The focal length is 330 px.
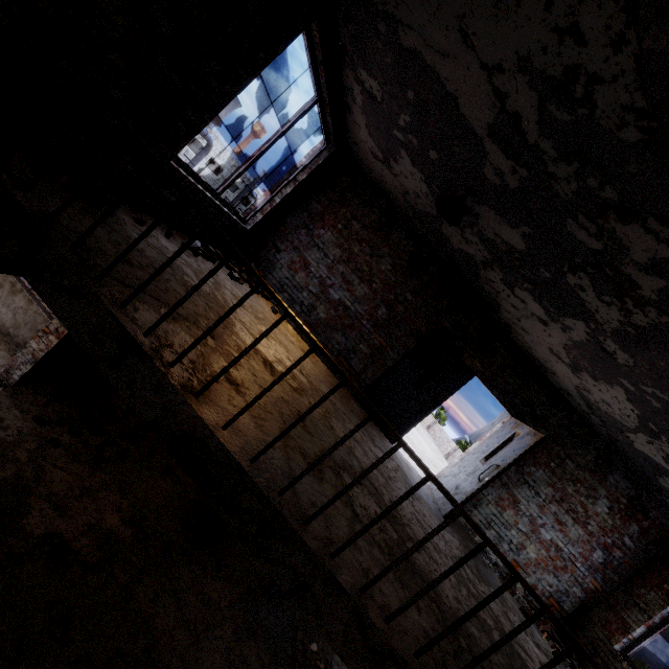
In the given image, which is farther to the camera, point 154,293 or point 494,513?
point 494,513

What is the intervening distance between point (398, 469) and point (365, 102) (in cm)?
558

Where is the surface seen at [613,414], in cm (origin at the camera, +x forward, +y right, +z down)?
(540, 450, 129)

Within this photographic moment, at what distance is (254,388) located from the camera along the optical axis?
9.86 feet

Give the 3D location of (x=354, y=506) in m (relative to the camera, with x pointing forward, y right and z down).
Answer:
(2.94, 0.18, 1.51)

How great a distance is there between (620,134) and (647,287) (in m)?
1.47

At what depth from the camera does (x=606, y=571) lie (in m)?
6.59

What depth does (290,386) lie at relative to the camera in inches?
155

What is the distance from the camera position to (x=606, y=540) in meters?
6.58

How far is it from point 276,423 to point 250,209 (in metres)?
4.82

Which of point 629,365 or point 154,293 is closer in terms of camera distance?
point 154,293

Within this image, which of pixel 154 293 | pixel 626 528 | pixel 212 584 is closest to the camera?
pixel 154 293

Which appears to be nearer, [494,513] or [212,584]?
[212,584]

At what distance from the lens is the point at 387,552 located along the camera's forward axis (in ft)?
9.19

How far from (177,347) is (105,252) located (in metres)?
0.95

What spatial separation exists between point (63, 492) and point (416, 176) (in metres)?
6.77

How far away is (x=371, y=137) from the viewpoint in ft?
17.5

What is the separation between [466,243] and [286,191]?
338cm

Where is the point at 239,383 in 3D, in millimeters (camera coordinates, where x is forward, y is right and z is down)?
(2828, -800, 411)

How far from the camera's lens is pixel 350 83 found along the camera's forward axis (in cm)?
464

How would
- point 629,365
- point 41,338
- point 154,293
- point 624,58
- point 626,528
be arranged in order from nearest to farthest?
point 624,58 → point 154,293 → point 629,365 → point 41,338 → point 626,528

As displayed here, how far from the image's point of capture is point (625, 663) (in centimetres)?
565

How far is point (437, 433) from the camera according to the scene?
18750 mm
